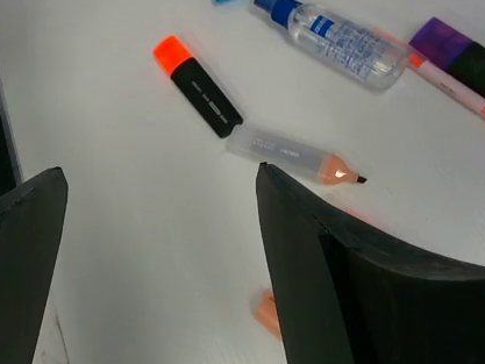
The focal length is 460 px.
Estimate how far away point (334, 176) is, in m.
0.318
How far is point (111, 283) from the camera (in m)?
0.369
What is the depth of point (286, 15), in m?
0.358
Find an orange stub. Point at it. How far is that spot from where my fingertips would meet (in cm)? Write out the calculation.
Where the fingertips would meet: at (160, 175), depth ≈ 14.9 cm
Orange stub: at (170, 51), depth ≈ 40.3 cm
Ahead = object depth - fingertip depth = 40.3 - 14.9 = 25.4 cm
Right of the fingertips ≈ 0.0 cm
Down from the fingertips ≈ -7.6 cm
Total distance = sqrt(ahead^2 + right^2 + down^2) = sqrt(25.4^2 + 0.0^2 + (-7.6)^2) = 26.5 cm
